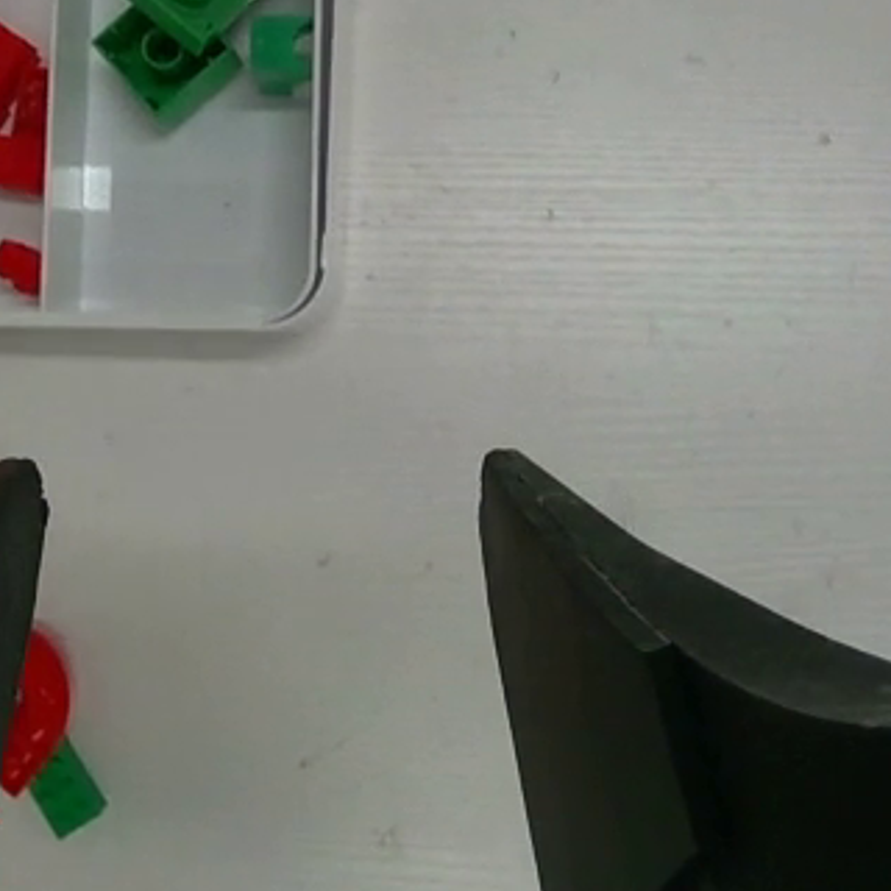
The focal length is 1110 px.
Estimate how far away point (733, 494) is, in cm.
33.6
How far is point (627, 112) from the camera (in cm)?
34.6
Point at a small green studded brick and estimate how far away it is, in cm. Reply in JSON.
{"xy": [65, 789], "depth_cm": 34.2}
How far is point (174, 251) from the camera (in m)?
0.352
